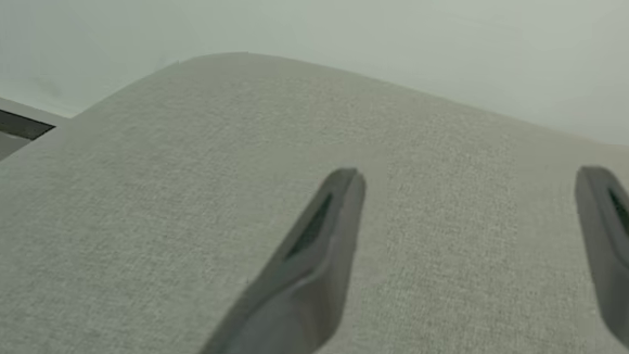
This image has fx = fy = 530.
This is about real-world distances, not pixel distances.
**Between the spot at [0, 239] and the spot at [86, 169], how far is it?**
Approx. 58 millimeters

**For this image, determine the depth of the spot at [280, 102].**
Approx. 403 millimeters

**Let me know the depth of the spot at [600, 46].**
Approx. 526 millimeters

